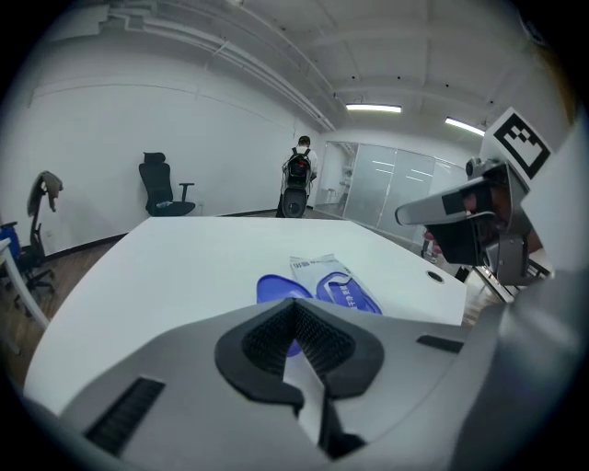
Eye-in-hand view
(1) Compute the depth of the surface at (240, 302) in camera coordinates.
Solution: 0.17 metres
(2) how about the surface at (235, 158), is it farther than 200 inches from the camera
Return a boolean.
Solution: false
